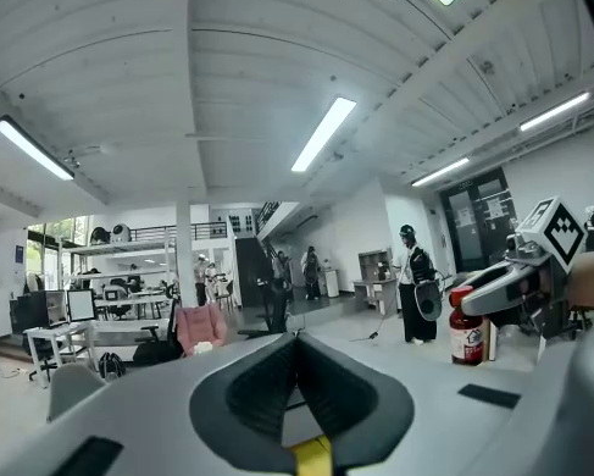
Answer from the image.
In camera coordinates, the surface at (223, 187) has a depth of 332.3 centimetres.
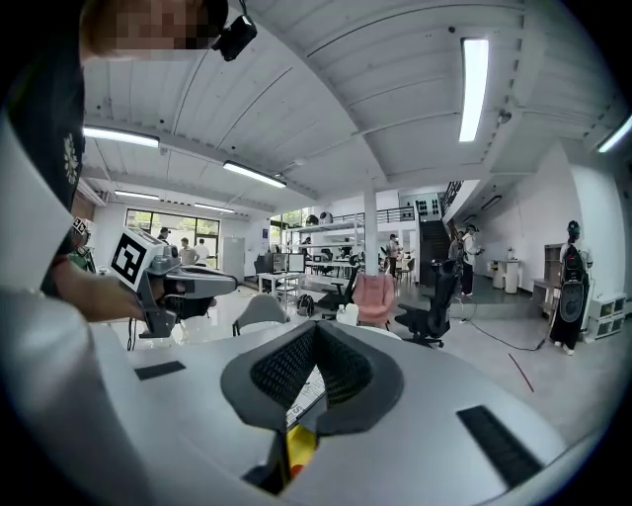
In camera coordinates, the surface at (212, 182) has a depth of 311.3 centimetres.
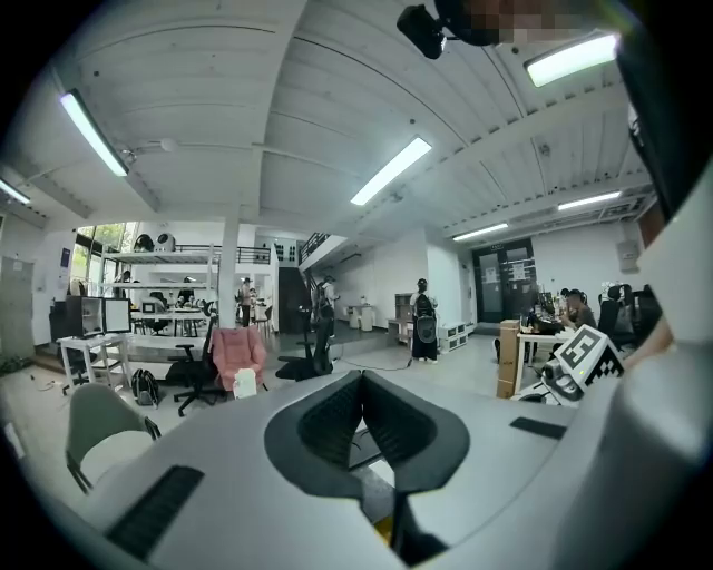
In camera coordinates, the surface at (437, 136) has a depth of 136.6 centimetres.
